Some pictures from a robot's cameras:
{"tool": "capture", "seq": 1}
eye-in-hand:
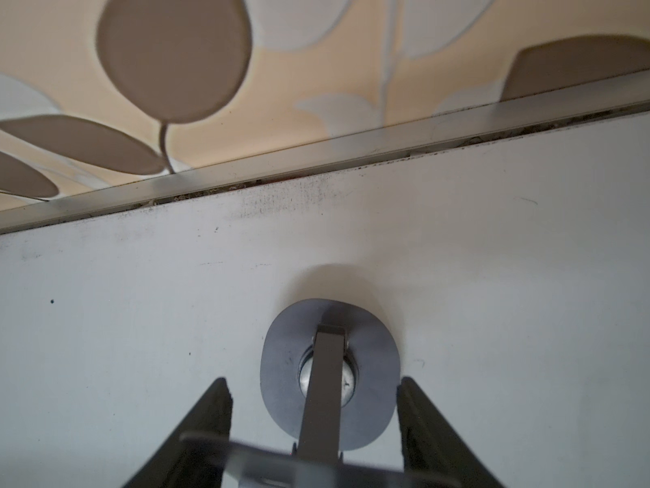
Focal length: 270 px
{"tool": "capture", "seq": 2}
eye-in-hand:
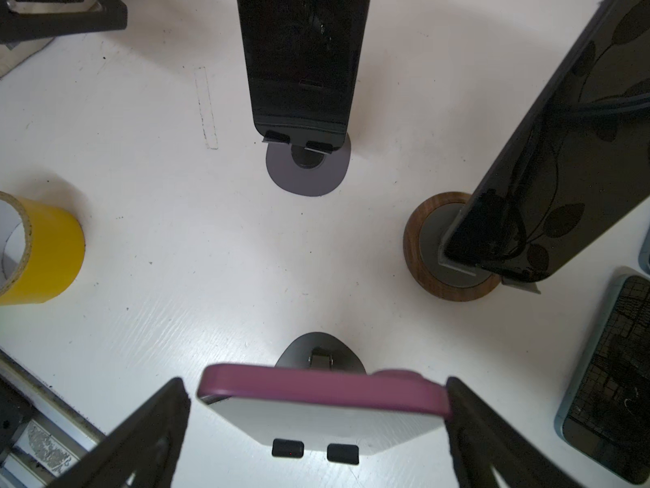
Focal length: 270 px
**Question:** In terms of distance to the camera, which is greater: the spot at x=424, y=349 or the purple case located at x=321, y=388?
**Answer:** the spot at x=424, y=349

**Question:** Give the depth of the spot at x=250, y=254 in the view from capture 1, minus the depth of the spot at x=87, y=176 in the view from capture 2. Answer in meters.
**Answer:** -0.062 m

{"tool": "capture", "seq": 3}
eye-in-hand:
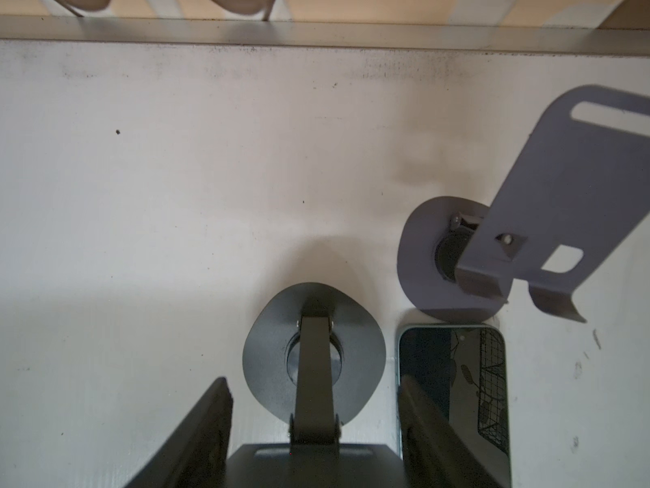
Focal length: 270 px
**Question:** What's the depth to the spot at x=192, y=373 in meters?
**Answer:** ~0.189 m

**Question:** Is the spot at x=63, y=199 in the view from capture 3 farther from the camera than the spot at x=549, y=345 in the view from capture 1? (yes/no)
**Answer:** yes

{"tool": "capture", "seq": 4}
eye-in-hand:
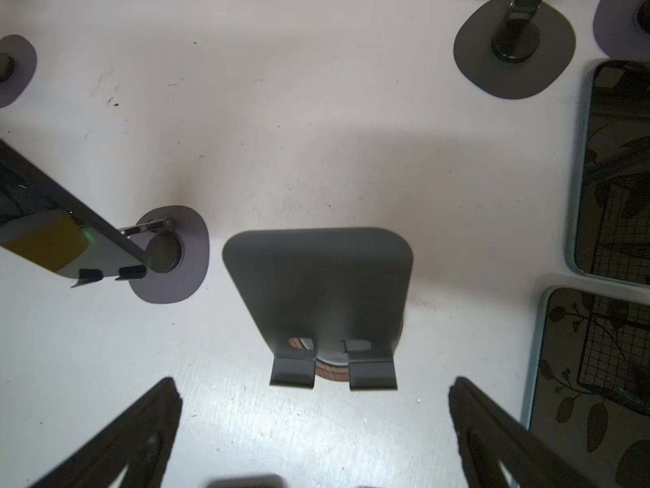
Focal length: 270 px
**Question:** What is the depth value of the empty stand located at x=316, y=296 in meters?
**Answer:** ~0.108 m

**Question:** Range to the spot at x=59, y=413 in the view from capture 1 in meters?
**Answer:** ~0.210 m

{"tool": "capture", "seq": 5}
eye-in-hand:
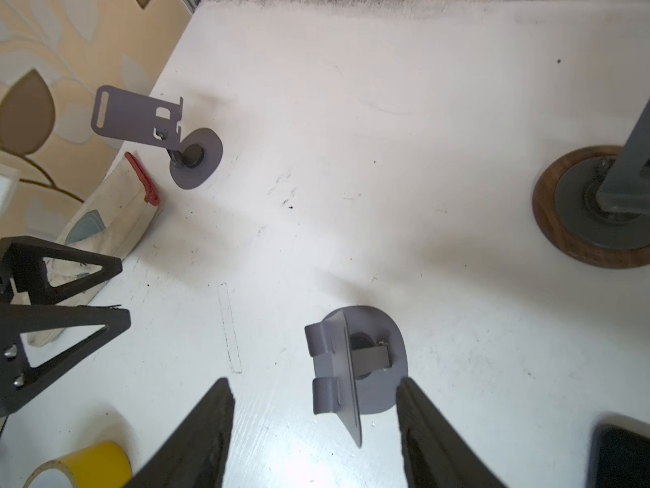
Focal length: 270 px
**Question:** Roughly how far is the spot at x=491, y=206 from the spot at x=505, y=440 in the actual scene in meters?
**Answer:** ~0.170 m

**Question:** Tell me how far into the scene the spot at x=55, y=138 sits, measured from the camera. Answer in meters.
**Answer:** ~0.397 m

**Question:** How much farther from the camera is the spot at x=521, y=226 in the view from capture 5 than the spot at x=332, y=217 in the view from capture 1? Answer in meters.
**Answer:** 0.043 m

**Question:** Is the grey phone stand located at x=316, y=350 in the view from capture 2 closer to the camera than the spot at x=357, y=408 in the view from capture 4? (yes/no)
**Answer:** no

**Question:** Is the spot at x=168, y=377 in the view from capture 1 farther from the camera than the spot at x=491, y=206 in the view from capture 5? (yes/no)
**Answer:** no

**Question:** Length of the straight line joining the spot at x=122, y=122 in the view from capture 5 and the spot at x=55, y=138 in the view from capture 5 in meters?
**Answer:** ~0.231 m

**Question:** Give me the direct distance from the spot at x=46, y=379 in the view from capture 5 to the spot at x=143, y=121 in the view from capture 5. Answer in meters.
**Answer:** ~0.241 m

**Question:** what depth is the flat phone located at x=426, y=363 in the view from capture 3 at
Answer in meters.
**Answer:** ~0.190 m

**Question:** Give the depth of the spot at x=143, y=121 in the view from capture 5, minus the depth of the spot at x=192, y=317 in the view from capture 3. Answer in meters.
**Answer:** 0.099 m

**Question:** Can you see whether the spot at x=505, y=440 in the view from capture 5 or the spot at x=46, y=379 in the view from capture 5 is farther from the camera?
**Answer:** the spot at x=505, y=440 in the view from capture 5

